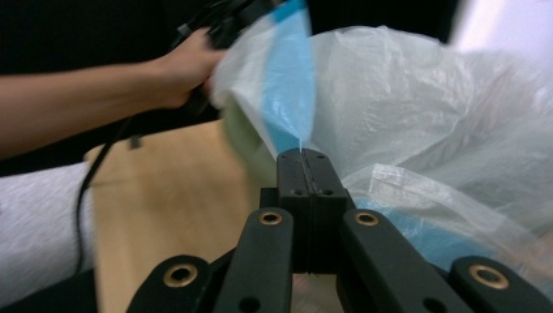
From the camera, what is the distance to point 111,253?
0.319 m

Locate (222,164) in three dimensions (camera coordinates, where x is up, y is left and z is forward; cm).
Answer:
(-1.5, 8.8, 47.1)

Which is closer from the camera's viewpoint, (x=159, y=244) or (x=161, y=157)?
(x=159, y=244)

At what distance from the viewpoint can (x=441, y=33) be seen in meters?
1.290

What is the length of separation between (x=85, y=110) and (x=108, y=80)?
0.134ft

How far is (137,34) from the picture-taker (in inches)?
39.53

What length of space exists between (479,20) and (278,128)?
73.97 inches

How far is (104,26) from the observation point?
3.111 feet

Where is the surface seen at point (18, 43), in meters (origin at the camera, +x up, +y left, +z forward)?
(0.346, 0.789, 0.867)

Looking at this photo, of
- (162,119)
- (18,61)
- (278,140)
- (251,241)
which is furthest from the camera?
(162,119)

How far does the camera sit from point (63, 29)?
90.0 cm

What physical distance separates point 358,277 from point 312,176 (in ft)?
0.111

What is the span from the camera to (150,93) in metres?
0.310

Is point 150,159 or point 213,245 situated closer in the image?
point 213,245

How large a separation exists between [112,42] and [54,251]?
2.602 feet

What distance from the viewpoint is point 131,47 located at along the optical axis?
1014mm

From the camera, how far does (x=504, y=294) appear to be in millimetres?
49

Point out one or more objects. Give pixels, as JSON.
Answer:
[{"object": "bag", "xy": [391, 98]}]
